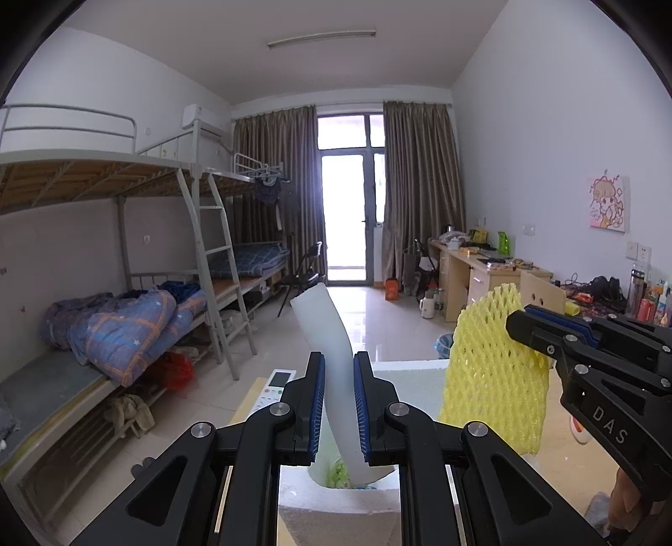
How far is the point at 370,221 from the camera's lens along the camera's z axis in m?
3.541

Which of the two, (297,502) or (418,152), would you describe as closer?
(297,502)

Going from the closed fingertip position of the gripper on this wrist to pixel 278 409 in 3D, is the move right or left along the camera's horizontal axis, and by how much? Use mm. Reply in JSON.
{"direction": "left", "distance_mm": 20}

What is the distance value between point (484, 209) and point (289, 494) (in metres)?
3.093

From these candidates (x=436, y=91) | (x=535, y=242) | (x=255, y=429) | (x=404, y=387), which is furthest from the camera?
(x=436, y=91)

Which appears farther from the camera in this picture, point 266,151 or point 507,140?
point 266,151

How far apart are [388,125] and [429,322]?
2647 mm

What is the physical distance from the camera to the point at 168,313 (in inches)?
46.97

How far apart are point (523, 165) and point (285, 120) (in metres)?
3.160

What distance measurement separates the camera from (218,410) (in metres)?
1.315

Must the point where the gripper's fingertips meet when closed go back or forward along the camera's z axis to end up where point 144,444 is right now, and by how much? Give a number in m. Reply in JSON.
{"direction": "forward", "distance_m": 0.796}

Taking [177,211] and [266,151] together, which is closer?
[177,211]

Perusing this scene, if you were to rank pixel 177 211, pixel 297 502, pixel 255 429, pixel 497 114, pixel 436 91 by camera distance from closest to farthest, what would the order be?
pixel 255 429 < pixel 297 502 < pixel 497 114 < pixel 177 211 < pixel 436 91

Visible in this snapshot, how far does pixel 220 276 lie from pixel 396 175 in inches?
100.54

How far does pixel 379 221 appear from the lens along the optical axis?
351.8cm

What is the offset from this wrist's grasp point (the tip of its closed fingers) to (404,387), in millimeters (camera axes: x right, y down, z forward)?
(69, 64, 119)

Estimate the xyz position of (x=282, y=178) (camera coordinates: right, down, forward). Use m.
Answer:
(-0.722, -1.489, 3.096)

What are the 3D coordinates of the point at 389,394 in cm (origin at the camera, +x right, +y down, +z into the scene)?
(1.9, 3.8, 9.0)

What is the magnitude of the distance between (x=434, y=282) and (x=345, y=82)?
3.060m

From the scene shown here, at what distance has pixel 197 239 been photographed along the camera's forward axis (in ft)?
4.618

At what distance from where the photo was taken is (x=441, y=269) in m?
2.618

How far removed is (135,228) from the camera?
1857 mm

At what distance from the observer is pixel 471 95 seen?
214.5 cm

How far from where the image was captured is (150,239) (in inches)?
81.71

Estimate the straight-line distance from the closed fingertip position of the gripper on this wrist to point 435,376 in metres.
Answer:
0.161

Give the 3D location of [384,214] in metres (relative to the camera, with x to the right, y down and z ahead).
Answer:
(0.625, -1.063, 3.386)

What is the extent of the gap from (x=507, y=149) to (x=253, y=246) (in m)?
3.188
